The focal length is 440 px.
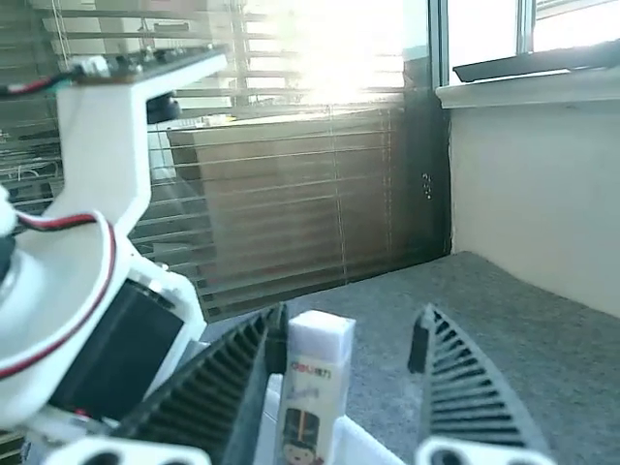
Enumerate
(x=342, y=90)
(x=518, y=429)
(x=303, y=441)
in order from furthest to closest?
(x=342, y=90) > (x=303, y=441) > (x=518, y=429)

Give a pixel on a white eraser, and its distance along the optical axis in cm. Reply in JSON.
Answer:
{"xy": [313, 378], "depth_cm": 11.5}

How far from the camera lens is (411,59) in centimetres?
66.7

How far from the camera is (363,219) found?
2.299 feet

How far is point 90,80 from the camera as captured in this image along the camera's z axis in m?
0.12

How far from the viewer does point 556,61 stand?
17.67 inches

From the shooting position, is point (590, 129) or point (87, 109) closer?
point (87, 109)

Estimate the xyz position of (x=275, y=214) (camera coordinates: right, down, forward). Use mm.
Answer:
(-69, -28, 652)

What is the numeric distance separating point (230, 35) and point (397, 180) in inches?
12.81

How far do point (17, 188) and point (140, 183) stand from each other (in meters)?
0.51

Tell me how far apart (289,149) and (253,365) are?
559 millimetres

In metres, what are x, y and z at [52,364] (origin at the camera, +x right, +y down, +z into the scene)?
(-0.057, 0.028, 0.094)

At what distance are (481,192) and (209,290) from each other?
42.5 centimetres

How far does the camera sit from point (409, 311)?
55.5 cm

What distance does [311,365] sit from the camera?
11.5 centimetres

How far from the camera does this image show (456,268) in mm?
660

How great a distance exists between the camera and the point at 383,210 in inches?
27.88

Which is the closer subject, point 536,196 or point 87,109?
point 87,109
